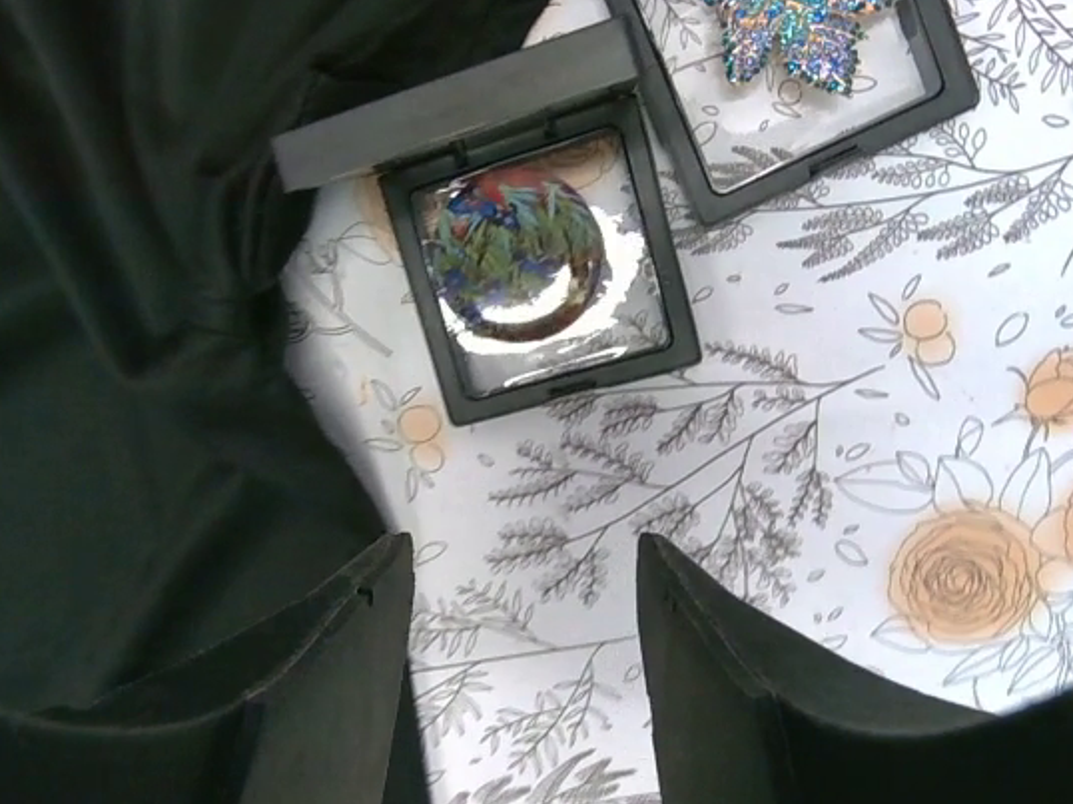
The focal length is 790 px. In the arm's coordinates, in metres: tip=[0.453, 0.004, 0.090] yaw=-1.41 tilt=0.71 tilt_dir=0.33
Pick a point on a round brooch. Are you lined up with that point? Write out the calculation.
Round brooch: at (517, 250)
Where the gripper would land if lowered vertically: (563, 472)
Error right in the picture ≈ -0.011 m
Error up in the picture ≈ 0.059 m
Picture right, in the arm's axes = (cos(yaw), sin(yaw)) = (cos(-1.41), sin(-1.41)) = (0.160, -0.987)
Picture up, in the arm's axes = (-sin(yaw), cos(yaw)) = (0.987, 0.160)
Move = error right * picture right + error up * picture up = -0.011 * (0.160, -0.987) + 0.059 * (0.987, 0.160) = (0.056, 0.020) m
Target = tip + move = (0.453, 0.004) + (0.056, 0.020) = (0.509, 0.024) m
Length of the move = sqrt(0.056^2 + 0.020^2) = 0.059 m
Lined up (within 0.02 m)? 0.059 >= 0.02, so no
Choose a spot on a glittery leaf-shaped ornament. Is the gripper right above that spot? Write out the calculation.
Glittery leaf-shaped ornament: at (800, 10)
Where the gripper would land if lowered vertically: (563, 472)
Error right in the picture ≈ 0.055 m
Error up in the picture ≈ 0.113 m
Picture right, in the arm's axes = (cos(yaw), sin(yaw)) = (cos(-1.41), sin(-1.41)) = (0.160, -0.987)
Picture up, in the arm's axes = (-sin(yaw), cos(yaw)) = (0.987, 0.160)
Move = error right * picture right + error up * picture up = 0.055 * (0.160, -0.987) + 0.113 * (0.987, 0.160) = (0.120, -0.036) m
Target = tip + move = (0.453, 0.004) + (0.120, -0.036) = (0.573, -0.032) m
Length of the move = sqrt(0.120^2 + (-0.036)^2) = 0.125 m
Lined up (within 0.02 m)? 0.125 >= 0.02, so no
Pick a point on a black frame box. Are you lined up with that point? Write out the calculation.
Black frame box: at (459, 130)
Where the gripper would land if lowered vertically: (563, 472)
Error right in the picture ≈ -0.011 m
Error up in the picture ≈ 0.076 m
Picture right, in the arm's axes = (cos(yaw), sin(yaw)) = (cos(-1.41), sin(-1.41)) = (0.160, -0.987)
Picture up, in the arm's axes = (-sin(yaw), cos(yaw)) = (0.987, 0.160)
Move = error right * picture right + error up * picture up = -0.011 * (0.160, -0.987) + 0.076 * (0.987, 0.160) = (0.073, 0.023) m
Target = tip + move = (0.453, 0.004) + (0.073, 0.023) = (0.526, 0.027) m
Length of the move = sqrt(0.073^2 + 0.023^2) = 0.077 m
Lined up (within 0.02 m)? 0.077 >= 0.02, so no
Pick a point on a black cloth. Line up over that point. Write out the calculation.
Black cloth: at (118, 485)
Where the gripper would land if lowered vertically: (563, 472)
Error right in the picture ≈ -0.137 m
Error up in the picture ≈ -0.008 m
Picture right, in the arm's axes = (cos(yaw), sin(yaw)) = (cos(-1.41), sin(-1.41)) = (0.160, -0.987)
Picture up, in the arm's axes = (-sin(yaw), cos(yaw)) = (0.987, 0.160)
Move = error right * picture right + error up * picture up = -0.137 * (0.160, -0.987) + (-0.008) * (0.987, 0.160) = (-0.030, 0.134) m
Target = tip + move = (0.453, 0.004) + (-0.030, 0.134) = (0.423, 0.138) m
Length of the move = sqrt((-0.030)^2 + 0.134^2) = 0.137 m
Lined up to begin with (within 0.02 m)? 0.137 >= 0.02, so no
